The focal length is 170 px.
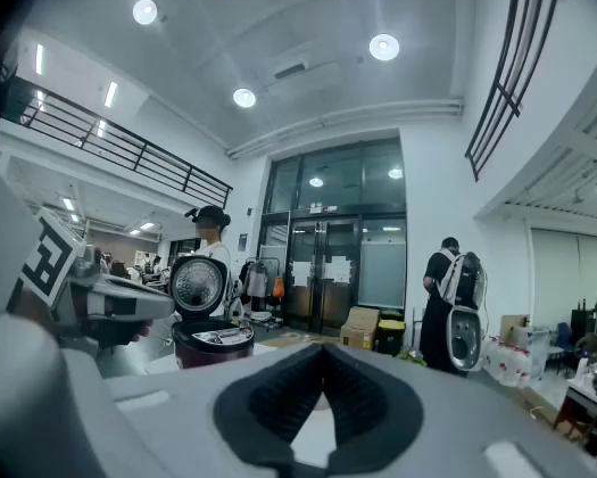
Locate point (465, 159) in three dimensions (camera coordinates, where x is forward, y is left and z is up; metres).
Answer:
(2.205, -3.022, 1.619)

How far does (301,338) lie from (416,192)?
3.415 m

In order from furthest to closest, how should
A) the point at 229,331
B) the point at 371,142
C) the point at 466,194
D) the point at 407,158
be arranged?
1. the point at 371,142
2. the point at 407,158
3. the point at 466,194
4. the point at 229,331

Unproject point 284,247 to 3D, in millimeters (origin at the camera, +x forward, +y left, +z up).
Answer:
(4120, 329, -201)

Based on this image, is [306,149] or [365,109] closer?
[365,109]

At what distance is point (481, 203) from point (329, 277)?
2.993 meters

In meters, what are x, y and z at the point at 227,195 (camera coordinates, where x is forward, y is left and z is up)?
(5.164, 2.159, 1.351)

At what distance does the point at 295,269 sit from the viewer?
3.818 metres

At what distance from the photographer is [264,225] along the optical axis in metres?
4.637

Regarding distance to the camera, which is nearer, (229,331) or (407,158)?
(229,331)

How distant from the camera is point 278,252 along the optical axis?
13.775 feet

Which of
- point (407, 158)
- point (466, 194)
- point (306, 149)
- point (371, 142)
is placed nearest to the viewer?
point (466, 194)

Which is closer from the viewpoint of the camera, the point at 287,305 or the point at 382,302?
the point at 382,302

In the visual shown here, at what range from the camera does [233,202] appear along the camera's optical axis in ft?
16.462

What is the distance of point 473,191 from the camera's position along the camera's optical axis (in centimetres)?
191.3

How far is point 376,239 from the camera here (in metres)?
3.102

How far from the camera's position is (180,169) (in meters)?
3.838

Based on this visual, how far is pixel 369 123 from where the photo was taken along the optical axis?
3.428m

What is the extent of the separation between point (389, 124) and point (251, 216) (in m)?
3.959

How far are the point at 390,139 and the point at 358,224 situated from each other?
223.9 cm

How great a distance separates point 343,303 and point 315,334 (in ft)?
2.892

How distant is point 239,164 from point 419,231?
5344 millimetres

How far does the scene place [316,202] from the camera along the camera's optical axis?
13.204 feet
